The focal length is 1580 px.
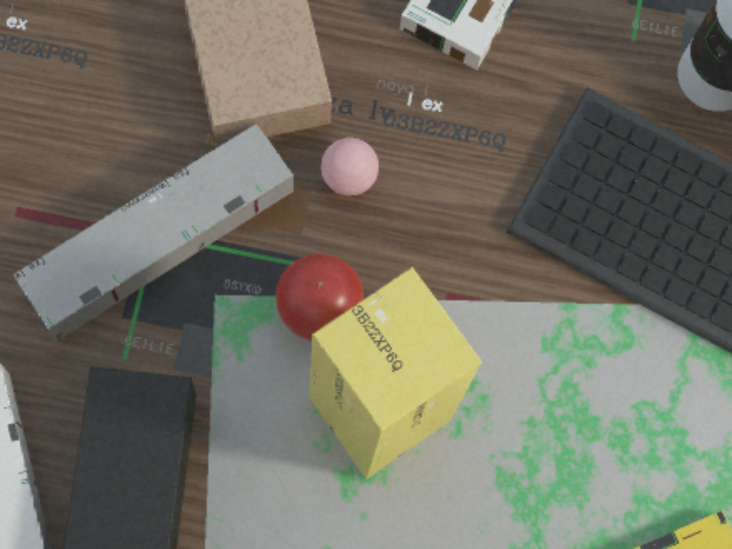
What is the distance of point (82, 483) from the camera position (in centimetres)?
105.6

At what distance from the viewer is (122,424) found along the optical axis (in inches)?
42.03

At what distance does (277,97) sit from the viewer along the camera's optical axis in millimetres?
1155

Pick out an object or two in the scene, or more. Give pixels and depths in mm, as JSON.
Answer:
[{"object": "ball", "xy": [349, 166], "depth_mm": 1149}]

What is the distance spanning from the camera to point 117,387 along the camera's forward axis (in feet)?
3.525

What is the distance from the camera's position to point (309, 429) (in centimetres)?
113.7

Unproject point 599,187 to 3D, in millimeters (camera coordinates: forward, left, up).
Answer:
(1182, -174, 65)

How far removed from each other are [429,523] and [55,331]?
0.300 metres

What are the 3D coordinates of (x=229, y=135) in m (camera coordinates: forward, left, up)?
(1.175, 0.102, 0.103)

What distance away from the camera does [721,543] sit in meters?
1.107

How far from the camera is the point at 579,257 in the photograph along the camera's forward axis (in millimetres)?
1167

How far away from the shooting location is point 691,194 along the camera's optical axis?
118.1cm
